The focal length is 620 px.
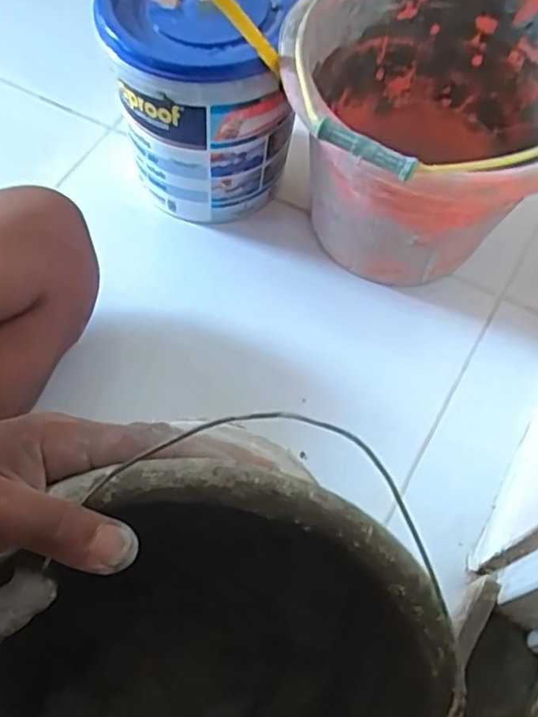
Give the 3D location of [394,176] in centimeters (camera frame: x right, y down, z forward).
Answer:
(9.0, -13.0, 49.5)

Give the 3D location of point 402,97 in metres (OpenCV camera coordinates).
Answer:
(0.142, -0.280, 0.755)

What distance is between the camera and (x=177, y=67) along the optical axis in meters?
0.575

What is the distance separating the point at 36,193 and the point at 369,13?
1.218ft

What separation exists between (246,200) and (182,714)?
0.538 metres

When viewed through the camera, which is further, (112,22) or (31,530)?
(112,22)

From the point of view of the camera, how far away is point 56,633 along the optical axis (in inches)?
13.71

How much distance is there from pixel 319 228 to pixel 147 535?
1.385 ft

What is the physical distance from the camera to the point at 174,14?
0.622m

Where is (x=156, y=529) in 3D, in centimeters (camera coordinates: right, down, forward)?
(-7.3, 11.1, 38.2)

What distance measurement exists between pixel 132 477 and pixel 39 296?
1.006ft

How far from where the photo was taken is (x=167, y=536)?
15.02 inches

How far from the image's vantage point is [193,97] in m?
0.585

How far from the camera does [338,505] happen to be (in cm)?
26.0

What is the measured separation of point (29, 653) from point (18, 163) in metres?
0.698

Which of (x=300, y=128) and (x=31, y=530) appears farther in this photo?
(x=300, y=128)

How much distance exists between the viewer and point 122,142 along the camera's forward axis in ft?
2.644

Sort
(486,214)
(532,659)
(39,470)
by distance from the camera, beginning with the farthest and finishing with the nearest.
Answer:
(486,214)
(532,659)
(39,470)

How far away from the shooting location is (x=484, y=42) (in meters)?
0.703

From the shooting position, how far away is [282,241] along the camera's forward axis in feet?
2.398

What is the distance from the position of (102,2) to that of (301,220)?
283 mm

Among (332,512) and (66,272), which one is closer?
(332,512)

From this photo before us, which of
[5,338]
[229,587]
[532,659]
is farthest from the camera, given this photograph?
[5,338]
